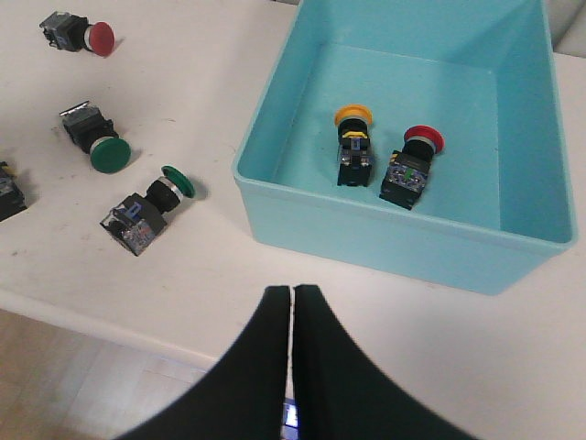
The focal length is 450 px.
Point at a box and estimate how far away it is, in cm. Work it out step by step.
Location: (385, 248)
Edges: (241, 147), (564, 147)
Apparent size = 564 - 241 = 323 px
Physical size ≈ 24.2 cm
Depth = focal length * physical size / apparent size = 450 * 24.2 / 323 = 33.7 cm
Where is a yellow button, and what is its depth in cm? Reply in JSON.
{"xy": [352, 148], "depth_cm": 41.5}
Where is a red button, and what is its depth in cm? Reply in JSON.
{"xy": [412, 165], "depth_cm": 40.9}
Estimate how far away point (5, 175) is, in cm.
39.9
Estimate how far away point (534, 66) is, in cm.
42.6
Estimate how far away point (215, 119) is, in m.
0.483
